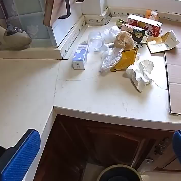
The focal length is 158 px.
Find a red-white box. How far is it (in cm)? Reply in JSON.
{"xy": [144, 24], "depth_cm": 56.4}
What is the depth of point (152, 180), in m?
0.864
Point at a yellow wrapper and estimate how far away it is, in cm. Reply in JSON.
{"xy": [126, 60], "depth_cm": 42.9}
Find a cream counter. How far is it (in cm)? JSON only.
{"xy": [7, 92], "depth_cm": 43.6}
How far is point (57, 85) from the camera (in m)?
0.442
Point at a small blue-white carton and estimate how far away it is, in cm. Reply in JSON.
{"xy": [80, 57], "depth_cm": 46.1}
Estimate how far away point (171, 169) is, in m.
0.767
